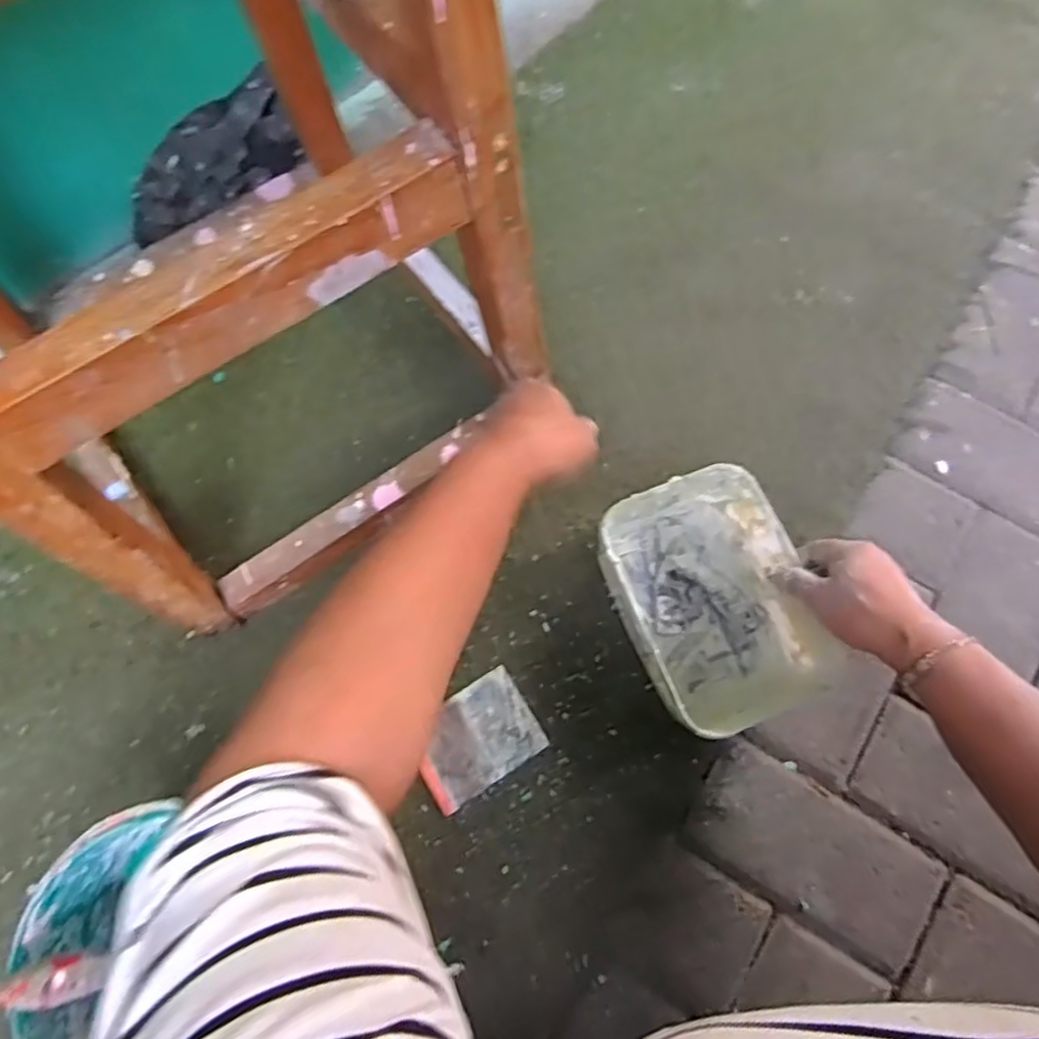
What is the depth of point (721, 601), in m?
0.54
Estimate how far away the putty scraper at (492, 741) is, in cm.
58.8
